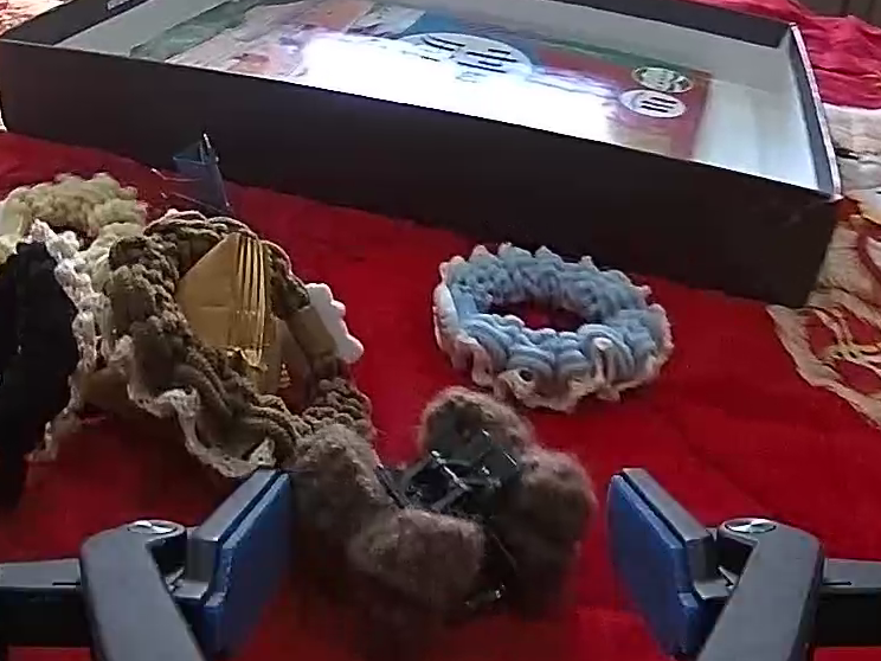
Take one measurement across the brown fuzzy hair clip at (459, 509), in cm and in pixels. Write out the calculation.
Real span ≈ 5.6 cm
Edge pixels: (302, 573), (578, 462)
Span in the image = √((578 − 302)² + (573 − 462)²) = 297 px
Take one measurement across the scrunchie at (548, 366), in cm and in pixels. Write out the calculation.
Real span ≈ 6.2 cm
Edge pixels: (434, 302), (666, 358)
Span in the image = √((666 − 434)² + (358 − 302)²) = 239 px
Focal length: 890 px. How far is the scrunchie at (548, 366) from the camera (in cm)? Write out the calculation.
Depth = focal length × real span / span in the image = 890 × 6.2 / 239 = 23.1 cm
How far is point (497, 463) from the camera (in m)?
0.16
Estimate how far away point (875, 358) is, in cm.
25.0
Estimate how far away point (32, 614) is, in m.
0.08
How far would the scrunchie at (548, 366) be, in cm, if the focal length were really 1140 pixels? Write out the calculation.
Depth = focal length × real span / span in the image = 1140 × 6.2 / 239 = 29.6 cm
